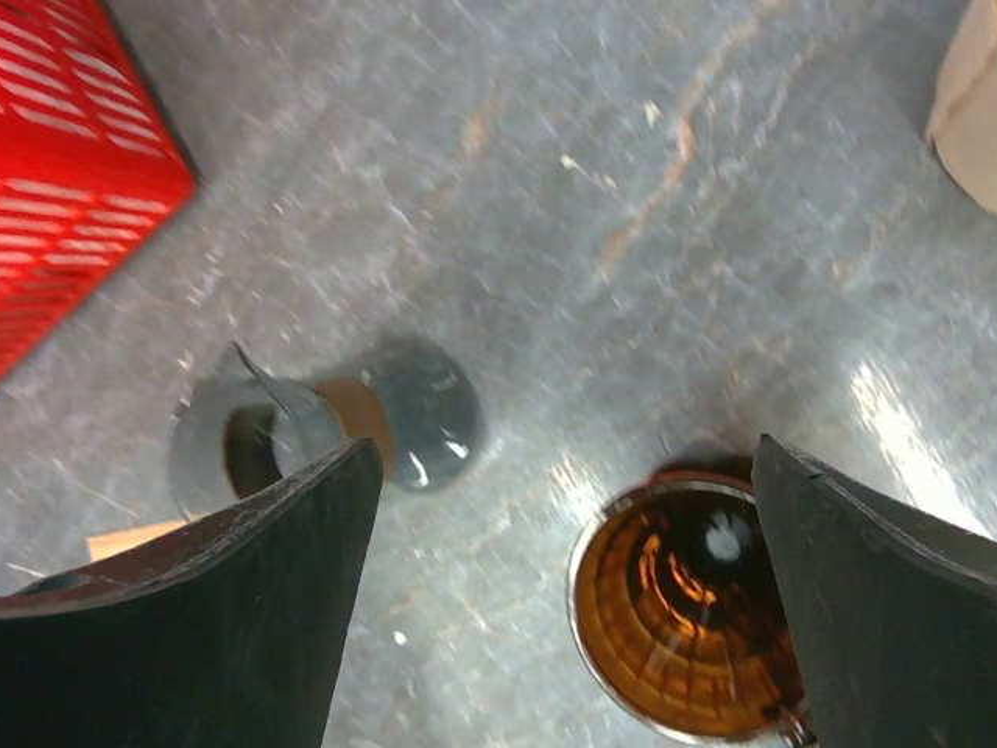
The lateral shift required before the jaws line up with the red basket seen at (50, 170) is 25.1 cm left.
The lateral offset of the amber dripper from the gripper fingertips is 5.1 cm right.
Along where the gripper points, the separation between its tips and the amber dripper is 2.4 cm.
